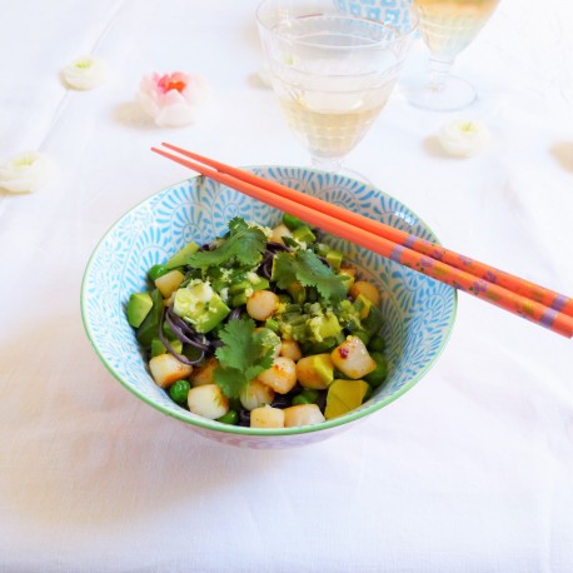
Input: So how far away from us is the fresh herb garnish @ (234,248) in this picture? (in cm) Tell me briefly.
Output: Roughly 44.0 cm from the viewpoint.
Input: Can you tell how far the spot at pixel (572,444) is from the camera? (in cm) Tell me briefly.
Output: 42.0 cm, roughly.
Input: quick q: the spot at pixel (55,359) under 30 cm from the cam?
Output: No.
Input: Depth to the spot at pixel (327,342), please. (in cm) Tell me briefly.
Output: Roughly 42.1 cm.
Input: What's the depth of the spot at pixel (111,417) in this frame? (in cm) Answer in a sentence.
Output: It's roughly 42.5 cm from the lens.
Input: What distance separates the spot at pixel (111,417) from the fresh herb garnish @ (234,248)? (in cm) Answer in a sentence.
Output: I'd say 9.8 cm.
